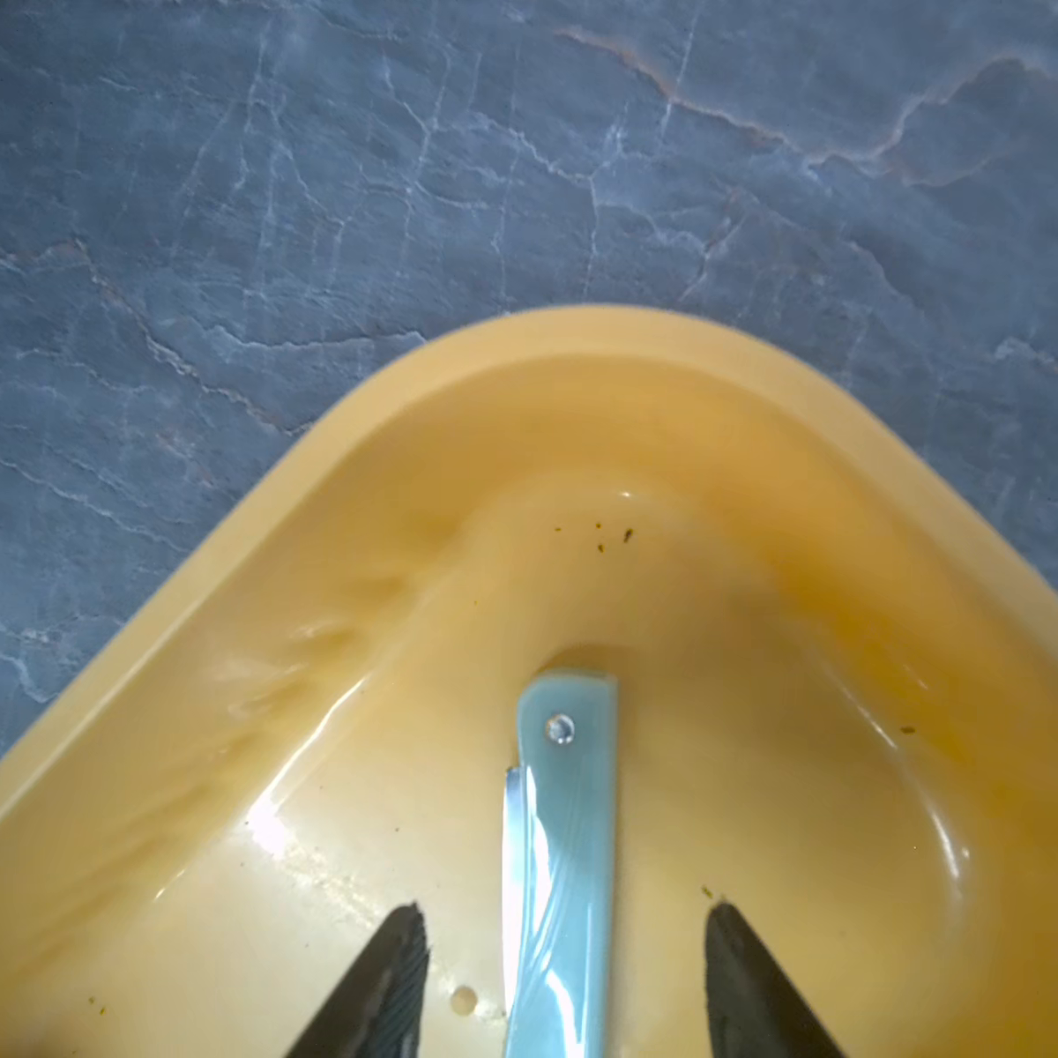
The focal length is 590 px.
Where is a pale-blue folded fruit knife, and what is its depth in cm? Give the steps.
Location: (565, 871)
Edges: (505, 863), (615, 865)
Span in pixels = √((615 − 505)² + (865 − 863)²) = 110 px
Real span ≈ 2.3 cm
Distance from the camera = focal length × real span ÷ span in pixels = 590 × 2.3 ÷ 110 = 12.3 cm
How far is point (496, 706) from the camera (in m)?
0.135
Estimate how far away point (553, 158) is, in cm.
14.8
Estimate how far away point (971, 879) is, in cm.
12.9
